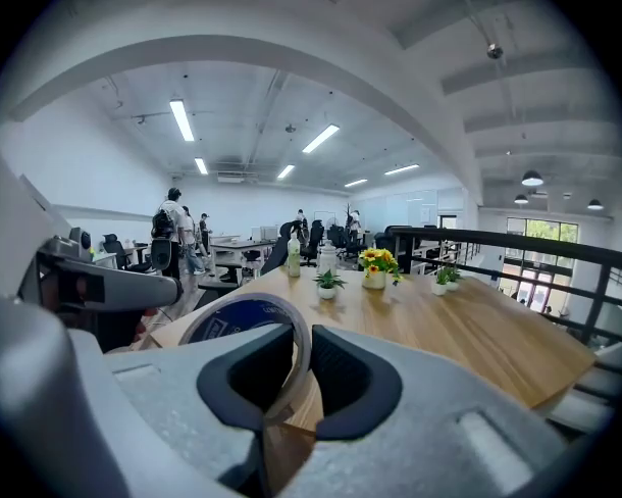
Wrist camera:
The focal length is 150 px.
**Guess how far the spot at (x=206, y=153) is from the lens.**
371.9 centimeters

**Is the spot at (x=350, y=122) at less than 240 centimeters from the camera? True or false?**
false

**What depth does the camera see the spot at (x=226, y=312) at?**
12.4 centimeters

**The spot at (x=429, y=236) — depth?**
96.3 centimeters

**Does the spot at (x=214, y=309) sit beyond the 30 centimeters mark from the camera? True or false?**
false

